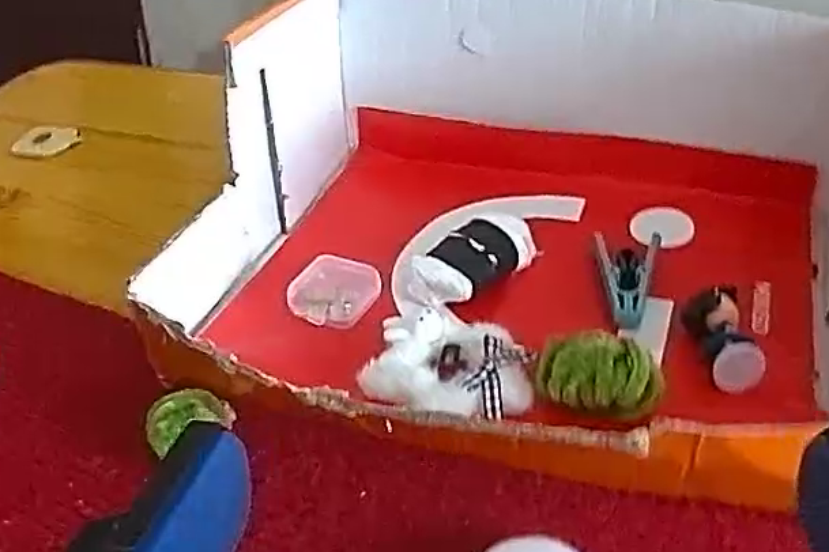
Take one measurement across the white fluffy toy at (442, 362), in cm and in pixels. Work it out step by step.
True size ≈ 5.8 cm
Edges: (385, 348), (532, 385)
Apparent size = sqrt((532 - 385)^2 + (385 - 348)^2) = 152 px
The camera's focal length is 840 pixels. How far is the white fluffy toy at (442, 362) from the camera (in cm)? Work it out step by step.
Depth = focal length * true size / apparent size = 840 * 5.8 / 152 = 32.1 cm
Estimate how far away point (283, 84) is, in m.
0.397
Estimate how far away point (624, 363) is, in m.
0.297
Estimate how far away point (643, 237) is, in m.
0.414
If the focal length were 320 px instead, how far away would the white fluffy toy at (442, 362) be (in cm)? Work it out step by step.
Depth = focal length * true size / apparent size = 320 * 5.8 / 152 = 12.2 cm
